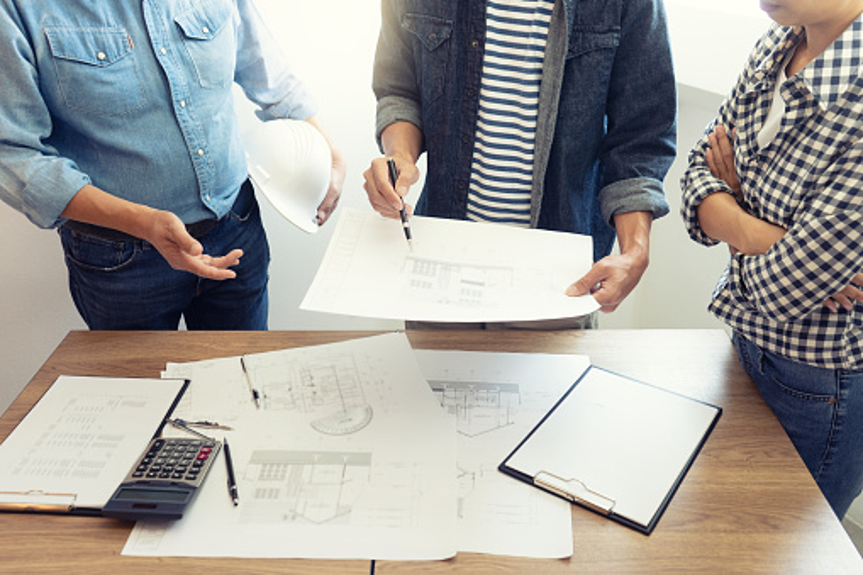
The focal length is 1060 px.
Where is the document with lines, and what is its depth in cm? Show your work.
Location: (317, 458)
Opposite edges: (138, 523), (453, 438)
Span in the image = √((453 − 138)² + (523 − 438)²) = 326 px
Physical span ≈ 44.8 cm
Depth = focal length × physical span ÷ span in the image = 1060 × 44.8 ÷ 326 = 145.7 cm
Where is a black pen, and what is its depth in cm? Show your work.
Location: (402, 211)
Opposite edges: (389, 158), (411, 248)
Span in the image = √((411 − 389)² + (248 − 158)²) = 93 px
Physical span ≈ 14.3 cm
Depth = focal length × physical span ÷ span in the image = 1060 × 14.3 ÷ 93 = 163.0 cm
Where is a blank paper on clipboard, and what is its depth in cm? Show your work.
Location: (614, 446)
Opposite edges: (501, 463), (709, 433)
Span in the image = √((709 − 501)² + (463 − 433)²) = 210 px
Physical span ≈ 29.5 cm
Depth = focal length × physical span ÷ span in the image = 1060 × 29.5 ÷ 210 = 148.9 cm
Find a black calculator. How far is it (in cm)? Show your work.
Location: (163, 479)
Opposite edges: (105, 516), (219, 441)
Span in the image = √((219 − 105)² + (516 − 441)²) = 136 px
Physical span ≈ 18.0 cm
Depth = focal length × physical span ÷ span in the image = 1060 × 18.0 ÷ 136 = 140.3 cm
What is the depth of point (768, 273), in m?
1.45
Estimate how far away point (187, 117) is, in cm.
175.2
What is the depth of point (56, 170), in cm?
161.5
